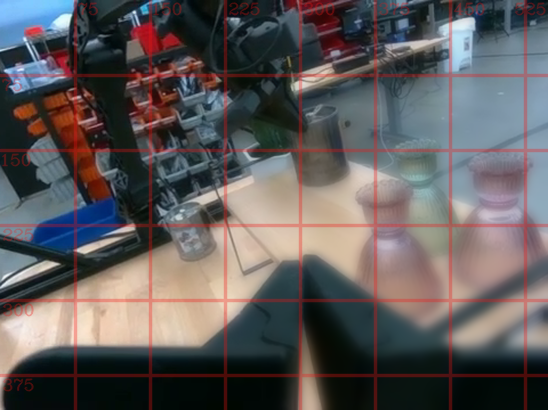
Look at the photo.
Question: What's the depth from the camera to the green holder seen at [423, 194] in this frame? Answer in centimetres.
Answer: 33.1 cm

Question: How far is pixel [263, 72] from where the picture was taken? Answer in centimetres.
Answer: 42.9 cm

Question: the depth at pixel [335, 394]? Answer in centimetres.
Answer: 7.3 cm

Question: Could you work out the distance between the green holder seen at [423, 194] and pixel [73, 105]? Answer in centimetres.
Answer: 258.8 cm

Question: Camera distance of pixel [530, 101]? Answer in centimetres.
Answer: 319.3 cm

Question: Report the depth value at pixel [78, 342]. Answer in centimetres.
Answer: 57.5 cm

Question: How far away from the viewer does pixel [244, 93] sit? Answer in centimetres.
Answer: 39.8 cm

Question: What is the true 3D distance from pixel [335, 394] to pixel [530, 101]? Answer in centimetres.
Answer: 390.6 cm

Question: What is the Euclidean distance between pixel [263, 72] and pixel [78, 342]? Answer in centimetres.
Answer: 49.8 cm

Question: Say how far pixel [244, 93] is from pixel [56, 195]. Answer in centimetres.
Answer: 276.5 cm

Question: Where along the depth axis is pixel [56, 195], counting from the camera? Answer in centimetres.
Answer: 267.4 cm

